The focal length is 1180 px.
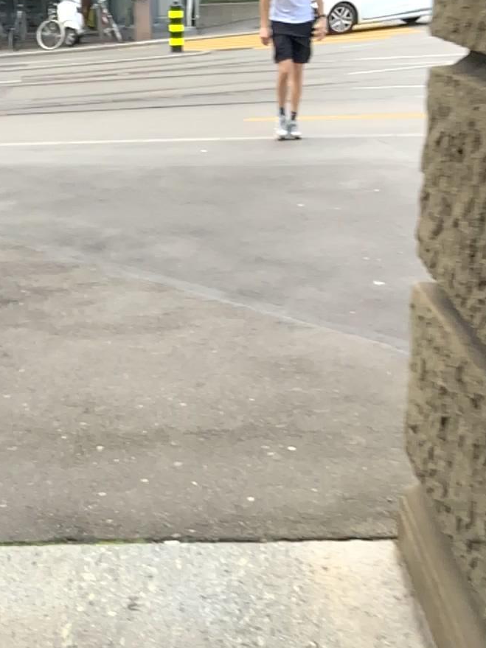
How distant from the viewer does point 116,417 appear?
13.7 feet

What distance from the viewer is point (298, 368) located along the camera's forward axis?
467cm

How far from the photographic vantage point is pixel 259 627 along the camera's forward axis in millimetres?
2778

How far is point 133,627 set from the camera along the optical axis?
9.14 ft

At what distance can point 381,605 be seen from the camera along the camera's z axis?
2.88m

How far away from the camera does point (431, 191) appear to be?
2621 millimetres

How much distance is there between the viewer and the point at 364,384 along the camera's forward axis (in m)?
4.51
